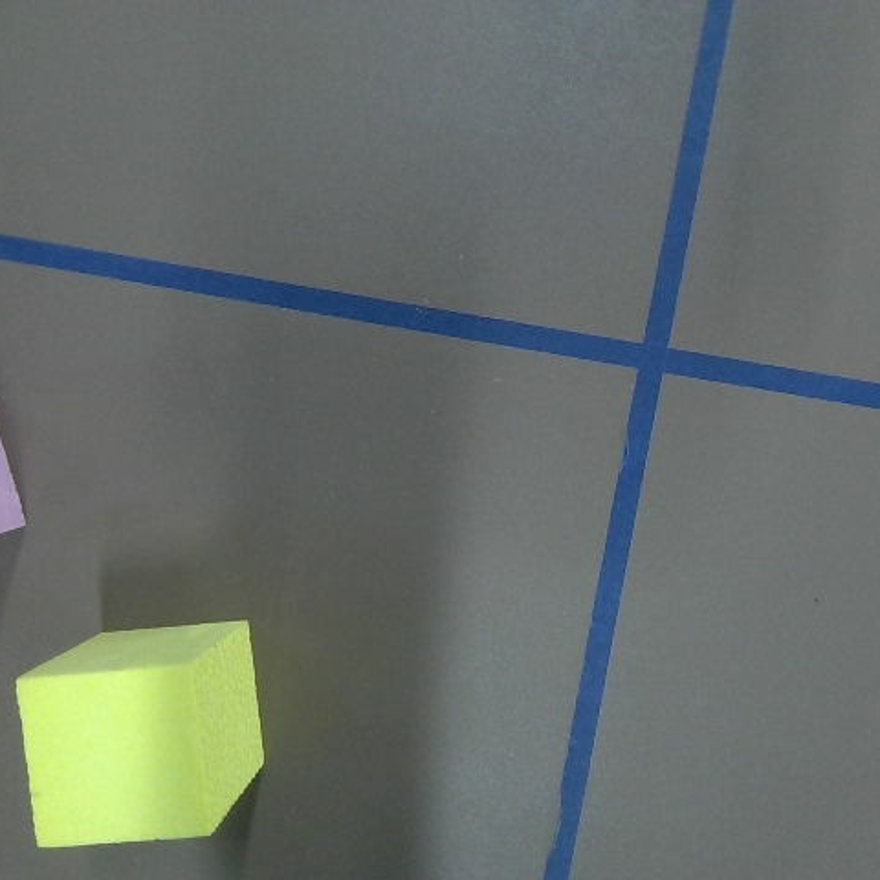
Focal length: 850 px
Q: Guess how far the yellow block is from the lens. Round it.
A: 11 in
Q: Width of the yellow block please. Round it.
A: 3 in
